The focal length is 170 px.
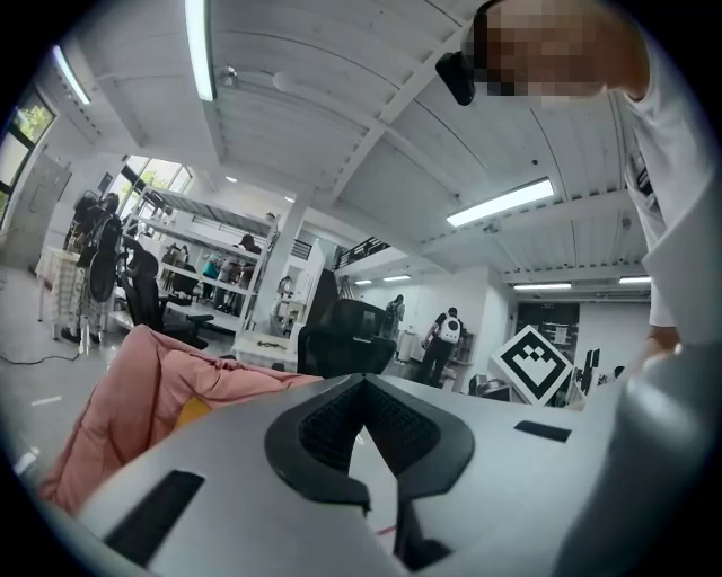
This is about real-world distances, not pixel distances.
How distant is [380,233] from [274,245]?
72.60 inches

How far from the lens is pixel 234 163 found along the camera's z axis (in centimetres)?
196.3

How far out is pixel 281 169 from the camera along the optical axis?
85.93 inches

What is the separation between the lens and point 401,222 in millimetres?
2941

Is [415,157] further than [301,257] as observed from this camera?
No

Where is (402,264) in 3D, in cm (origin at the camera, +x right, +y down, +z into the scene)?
(104.2, -66.8, 431.6)

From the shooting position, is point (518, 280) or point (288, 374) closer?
point (288, 374)

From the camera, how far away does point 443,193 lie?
1.980 m

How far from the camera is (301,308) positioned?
168.27 inches

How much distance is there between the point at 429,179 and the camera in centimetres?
184.4

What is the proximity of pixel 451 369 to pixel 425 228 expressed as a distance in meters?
2.763

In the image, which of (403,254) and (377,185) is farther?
(403,254)

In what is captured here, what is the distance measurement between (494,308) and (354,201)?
3660 millimetres

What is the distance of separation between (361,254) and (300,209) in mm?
2609

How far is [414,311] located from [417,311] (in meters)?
0.113

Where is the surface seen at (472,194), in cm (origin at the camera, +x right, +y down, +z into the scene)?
(141.1, -122.9, 179.3)

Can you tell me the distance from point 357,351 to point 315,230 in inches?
192.19

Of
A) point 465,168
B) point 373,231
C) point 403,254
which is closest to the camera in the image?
point 465,168

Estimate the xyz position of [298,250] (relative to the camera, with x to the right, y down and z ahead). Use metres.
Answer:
(-2.202, -1.366, 5.630)

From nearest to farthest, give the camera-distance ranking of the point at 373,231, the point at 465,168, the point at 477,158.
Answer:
1. the point at 477,158
2. the point at 465,168
3. the point at 373,231

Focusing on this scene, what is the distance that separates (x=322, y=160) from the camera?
193.9 centimetres

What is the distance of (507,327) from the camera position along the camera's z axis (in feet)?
11.805

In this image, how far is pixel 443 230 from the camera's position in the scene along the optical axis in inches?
109.12
